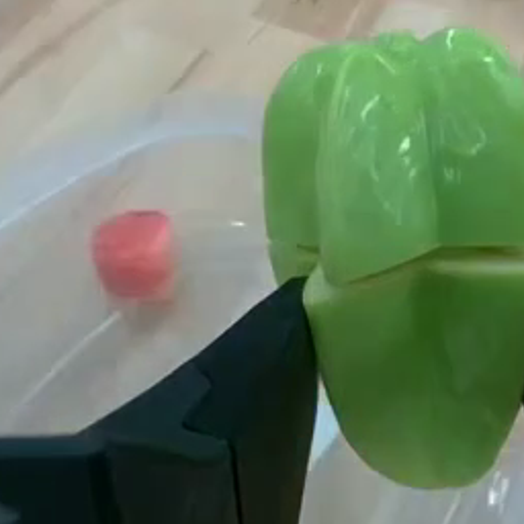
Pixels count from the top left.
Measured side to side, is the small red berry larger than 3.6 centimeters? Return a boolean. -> False
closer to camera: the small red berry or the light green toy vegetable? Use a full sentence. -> For the small red berry versus the light green toy vegetable, closer to the camera is the light green toy vegetable.
